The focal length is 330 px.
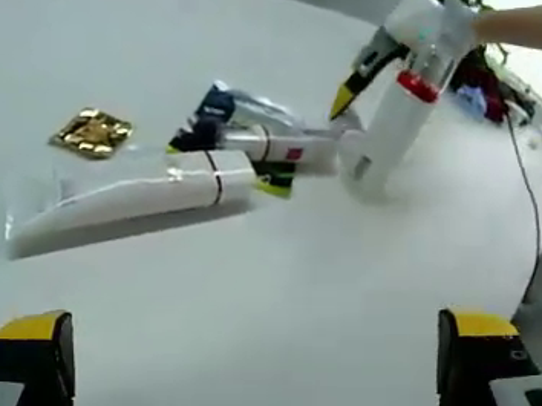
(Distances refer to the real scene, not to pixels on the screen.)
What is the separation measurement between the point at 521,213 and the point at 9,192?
2.312 feet

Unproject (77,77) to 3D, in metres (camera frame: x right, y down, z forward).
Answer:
(-0.225, -0.144, 0.309)

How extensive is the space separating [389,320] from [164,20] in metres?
0.595

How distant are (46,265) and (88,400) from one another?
3.51 inches

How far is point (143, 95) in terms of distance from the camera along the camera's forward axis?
324 mm

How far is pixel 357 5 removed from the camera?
2.406 m

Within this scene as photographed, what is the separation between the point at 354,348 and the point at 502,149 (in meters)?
0.771

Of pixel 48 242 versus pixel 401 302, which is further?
pixel 401 302

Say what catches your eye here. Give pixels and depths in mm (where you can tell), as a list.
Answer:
- white tube [129, 206]: 203 mm
- gold packet [94, 129]: 260 mm
- tall clear bottle [392, 114]
- white round table [182, 336]: 174 mm

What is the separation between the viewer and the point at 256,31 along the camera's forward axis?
0.614m

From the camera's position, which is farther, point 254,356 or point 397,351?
point 397,351

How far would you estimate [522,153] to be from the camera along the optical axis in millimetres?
762

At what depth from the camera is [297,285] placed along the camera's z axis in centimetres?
22.6

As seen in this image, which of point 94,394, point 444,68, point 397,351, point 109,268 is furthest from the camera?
point 444,68

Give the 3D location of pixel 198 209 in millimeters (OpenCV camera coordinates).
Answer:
(-55, 5, 243)

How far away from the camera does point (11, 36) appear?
0.333m

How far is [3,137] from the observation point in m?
0.215

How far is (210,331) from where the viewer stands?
7.16 inches
